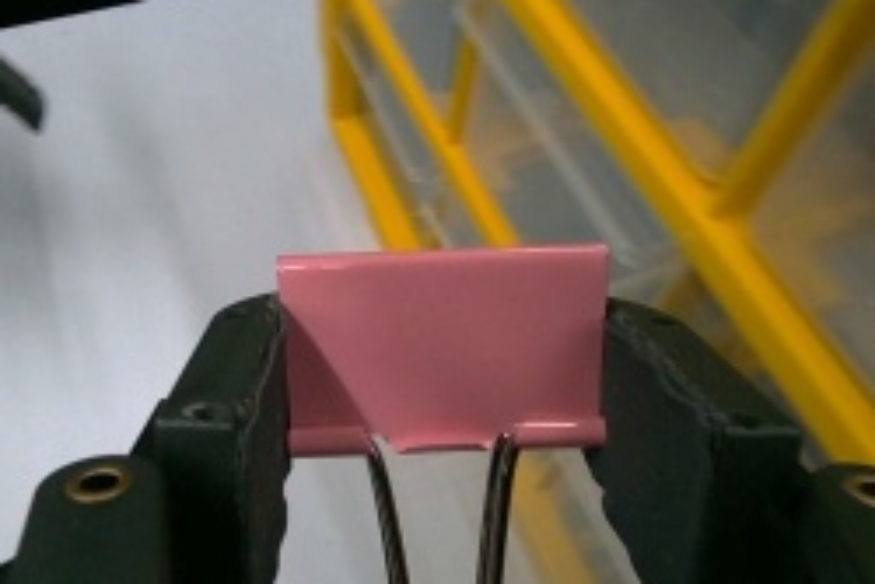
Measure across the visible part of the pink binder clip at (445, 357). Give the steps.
True size: about 2.5 cm
Edges: (442, 253), (449, 449)
Apparent size = sqrt((449 - 442)^2 + (449 - 253)^2) = 196 px
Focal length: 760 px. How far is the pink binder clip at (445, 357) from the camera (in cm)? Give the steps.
Depth = focal length * true size / apparent size = 760 * 2.5 / 196 = 9.7 cm
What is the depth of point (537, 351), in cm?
9.3
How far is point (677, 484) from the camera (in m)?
0.074
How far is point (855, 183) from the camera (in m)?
0.144
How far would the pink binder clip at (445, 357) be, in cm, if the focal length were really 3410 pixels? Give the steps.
Depth = focal length * true size / apparent size = 3410 * 2.5 / 196 = 43.5 cm
